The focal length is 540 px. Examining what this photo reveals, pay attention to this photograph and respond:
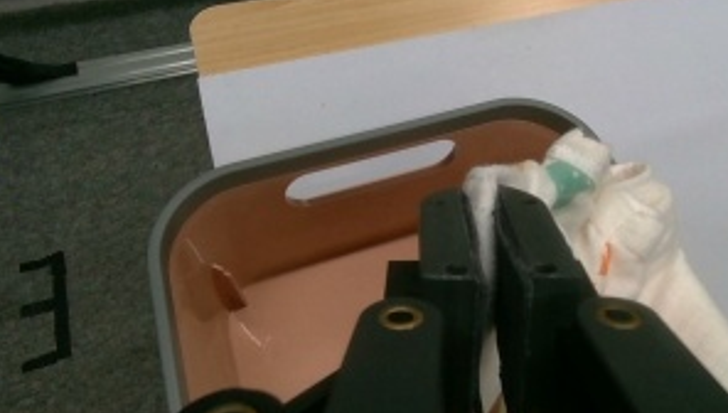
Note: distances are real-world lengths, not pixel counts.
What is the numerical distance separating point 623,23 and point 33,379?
3.144 ft

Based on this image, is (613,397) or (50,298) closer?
(613,397)

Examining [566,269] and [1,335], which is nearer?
[566,269]

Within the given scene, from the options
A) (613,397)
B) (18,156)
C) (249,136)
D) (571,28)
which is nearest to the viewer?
(613,397)

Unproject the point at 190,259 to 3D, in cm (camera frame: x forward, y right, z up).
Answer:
(23.2, -7.1, -2.2)

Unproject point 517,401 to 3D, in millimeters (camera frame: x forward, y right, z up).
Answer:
(79, 24, -30)

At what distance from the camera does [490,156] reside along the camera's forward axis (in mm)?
268

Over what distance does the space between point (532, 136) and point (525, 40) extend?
0.17m

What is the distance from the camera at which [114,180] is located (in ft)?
3.50

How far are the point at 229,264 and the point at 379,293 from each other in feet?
0.26

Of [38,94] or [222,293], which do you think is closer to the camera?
[222,293]

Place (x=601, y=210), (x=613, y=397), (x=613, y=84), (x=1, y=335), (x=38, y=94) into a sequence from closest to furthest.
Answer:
(x=613, y=397) < (x=601, y=210) < (x=613, y=84) < (x=1, y=335) < (x=38, y=94)

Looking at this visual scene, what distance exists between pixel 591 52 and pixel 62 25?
4.137 ft

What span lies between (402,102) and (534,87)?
0.318 feet

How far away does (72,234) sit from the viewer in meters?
1.01

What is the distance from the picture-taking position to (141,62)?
3.959 feet

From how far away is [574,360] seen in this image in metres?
0.07

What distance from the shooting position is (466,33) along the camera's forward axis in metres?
0.40

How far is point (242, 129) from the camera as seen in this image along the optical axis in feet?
1.14

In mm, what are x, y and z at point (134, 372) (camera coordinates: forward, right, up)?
(887, -359, -262)

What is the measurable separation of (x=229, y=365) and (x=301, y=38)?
0.852 ft

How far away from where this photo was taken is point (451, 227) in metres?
0.09

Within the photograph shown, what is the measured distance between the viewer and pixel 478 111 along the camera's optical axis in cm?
24.2
